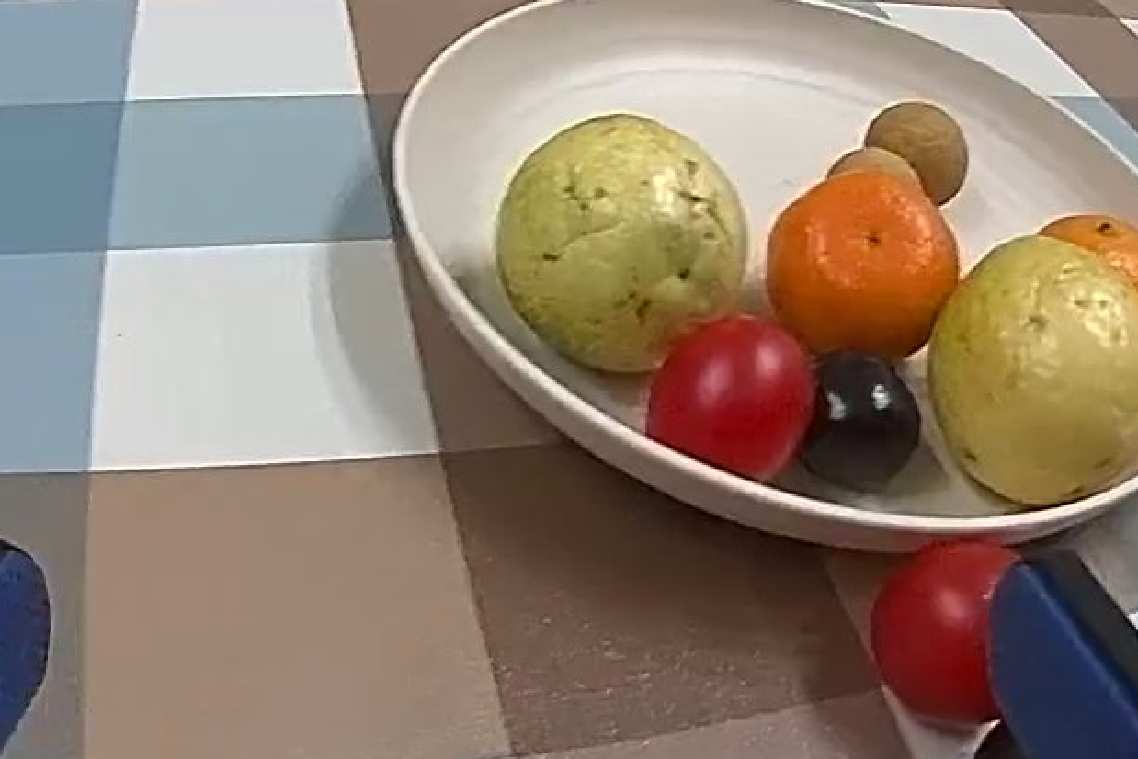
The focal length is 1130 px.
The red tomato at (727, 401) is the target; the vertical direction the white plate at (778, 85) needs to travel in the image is down.
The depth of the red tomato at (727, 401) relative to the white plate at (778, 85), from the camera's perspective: closer.
